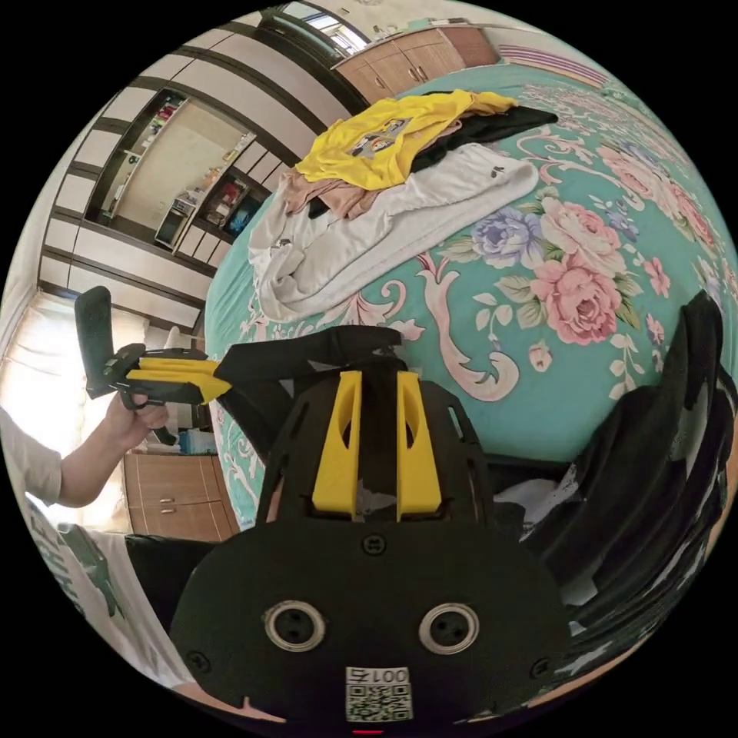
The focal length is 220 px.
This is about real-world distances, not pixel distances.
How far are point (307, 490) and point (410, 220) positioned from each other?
25.7cm

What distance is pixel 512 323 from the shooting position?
14.0cm

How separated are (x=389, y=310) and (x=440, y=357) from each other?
6.9 centimetres

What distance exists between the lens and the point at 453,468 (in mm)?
68

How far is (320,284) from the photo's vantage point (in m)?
0.254

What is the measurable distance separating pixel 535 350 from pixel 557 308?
0.130ft

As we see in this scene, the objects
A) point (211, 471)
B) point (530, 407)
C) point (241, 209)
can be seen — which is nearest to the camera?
point (530, 407)

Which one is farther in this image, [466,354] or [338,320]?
[338,320]

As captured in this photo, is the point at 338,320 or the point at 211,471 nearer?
the point at 338,320

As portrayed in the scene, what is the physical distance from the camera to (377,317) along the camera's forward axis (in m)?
0.204

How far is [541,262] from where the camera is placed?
130mm

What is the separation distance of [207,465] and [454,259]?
1896mm

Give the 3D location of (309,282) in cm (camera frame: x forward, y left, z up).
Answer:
(26.7, 8.2, 12.4)

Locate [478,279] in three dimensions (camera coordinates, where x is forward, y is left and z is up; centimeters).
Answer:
(15.8, -9.0, 8.0)

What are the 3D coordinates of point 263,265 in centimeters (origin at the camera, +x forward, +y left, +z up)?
(32.2, 18.8, 19.1)

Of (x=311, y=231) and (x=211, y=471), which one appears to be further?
(x=211, y=471)

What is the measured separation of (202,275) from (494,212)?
9.831 ft

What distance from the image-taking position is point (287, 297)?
0.898 ft

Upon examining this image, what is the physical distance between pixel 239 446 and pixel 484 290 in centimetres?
37.9

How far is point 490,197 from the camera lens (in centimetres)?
15.5

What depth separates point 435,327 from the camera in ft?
0.564

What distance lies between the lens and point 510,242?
145mm

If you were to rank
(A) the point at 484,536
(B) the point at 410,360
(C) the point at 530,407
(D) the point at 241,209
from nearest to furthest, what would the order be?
(A) the point at 484,536, (C) the point at 530,407, (B) the point at 410,360, (D) the point at 241,209
